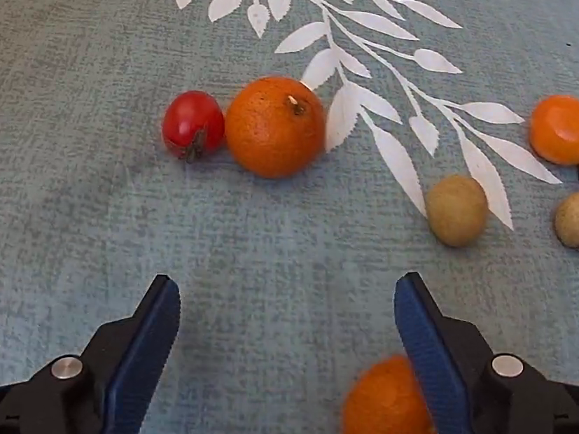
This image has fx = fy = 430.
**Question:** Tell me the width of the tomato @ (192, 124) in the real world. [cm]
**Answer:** 2.4 centimeters

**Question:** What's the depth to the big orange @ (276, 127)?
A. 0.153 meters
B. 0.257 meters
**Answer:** A

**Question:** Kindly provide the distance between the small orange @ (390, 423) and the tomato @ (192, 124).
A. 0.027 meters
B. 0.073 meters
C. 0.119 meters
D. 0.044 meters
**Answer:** C

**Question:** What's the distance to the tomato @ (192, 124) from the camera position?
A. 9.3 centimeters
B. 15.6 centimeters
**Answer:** B

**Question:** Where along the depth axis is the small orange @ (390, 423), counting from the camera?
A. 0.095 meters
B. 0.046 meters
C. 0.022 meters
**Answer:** A

